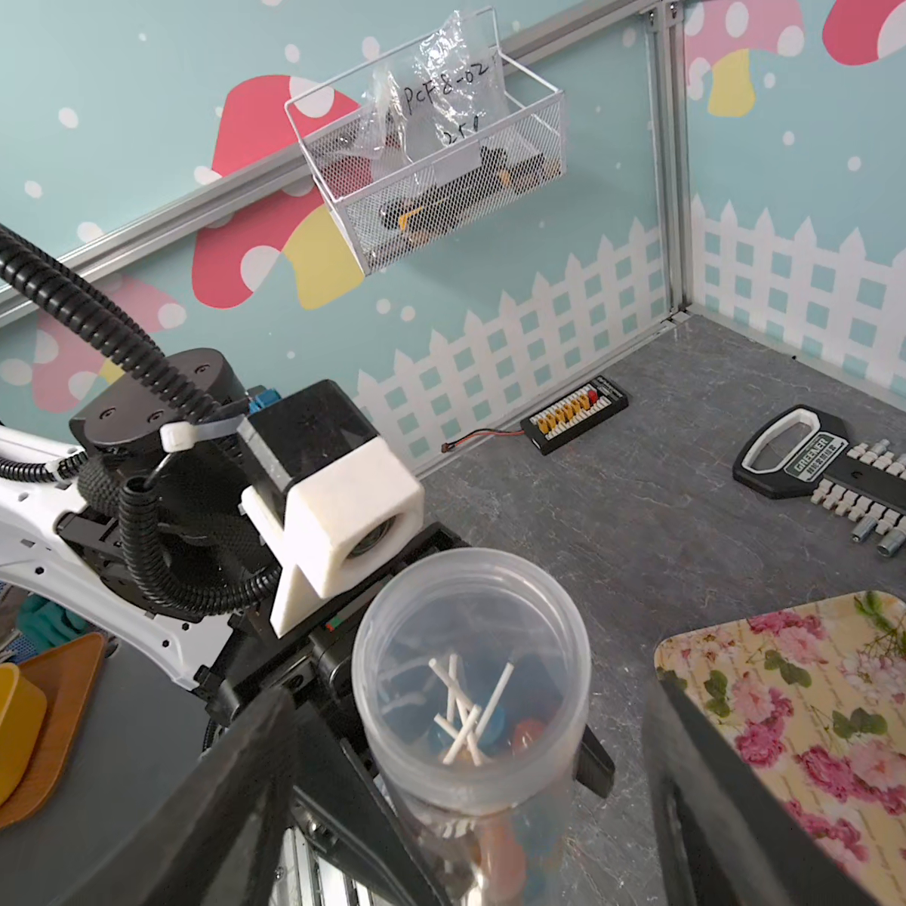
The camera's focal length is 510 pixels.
range to the translucent lid near (476, 611) (metres) ... 0.131
sideways offset of the translucent lid near (476, 611) from fingertips (metres; count right as positive) ... +0.003
